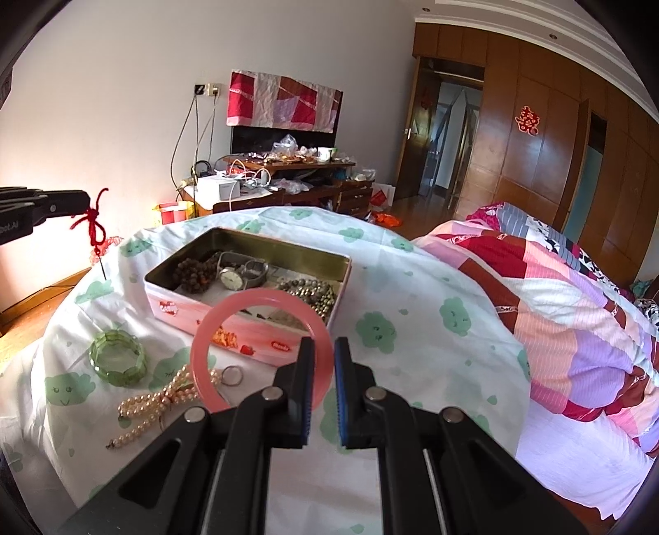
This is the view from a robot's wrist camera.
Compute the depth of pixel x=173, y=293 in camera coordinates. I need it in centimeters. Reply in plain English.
About 20.5 centimeters from the camera.
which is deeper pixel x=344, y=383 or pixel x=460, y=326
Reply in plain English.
Probably pixel x=460, y=326.
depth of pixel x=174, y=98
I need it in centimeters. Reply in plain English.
Roughly 97.1 centimeters.
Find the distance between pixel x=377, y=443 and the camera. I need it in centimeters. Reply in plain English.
It's about 6.3 centimeters away.
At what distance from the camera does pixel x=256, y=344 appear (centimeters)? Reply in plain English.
The depth is 20.5 centimeters.
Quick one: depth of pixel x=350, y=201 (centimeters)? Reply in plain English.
192.5 centimeters from the camera.
